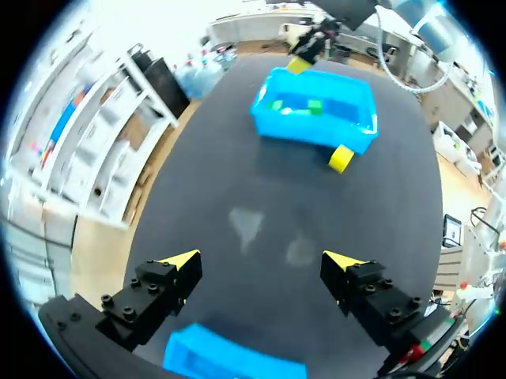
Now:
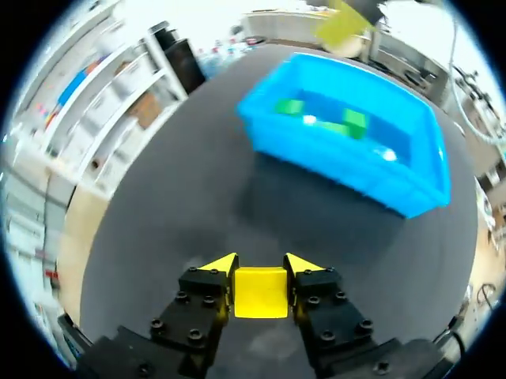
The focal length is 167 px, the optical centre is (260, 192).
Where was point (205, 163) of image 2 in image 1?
[228, 149]
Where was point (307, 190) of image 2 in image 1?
[295, 151]
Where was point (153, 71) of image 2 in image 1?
[137, 93]
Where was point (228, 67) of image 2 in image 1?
[218, 81]
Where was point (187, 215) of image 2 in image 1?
[225, 181]
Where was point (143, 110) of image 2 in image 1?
[132, 132]
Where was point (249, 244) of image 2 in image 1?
[269, 186]
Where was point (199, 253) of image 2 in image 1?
[239, 200]
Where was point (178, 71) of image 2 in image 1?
[158, 89]
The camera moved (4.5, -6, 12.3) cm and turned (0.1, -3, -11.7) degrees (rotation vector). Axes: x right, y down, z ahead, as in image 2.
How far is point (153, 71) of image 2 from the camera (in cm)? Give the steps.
Same point in image 1: (137, 93)
Lens distortion: too large to triangulate
Depth: about 86.5 cm
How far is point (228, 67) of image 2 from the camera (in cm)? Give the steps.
Same point in image 1: (218, 81)
Lens distortion: too large to triangulate
Depth: about 32.2 cm
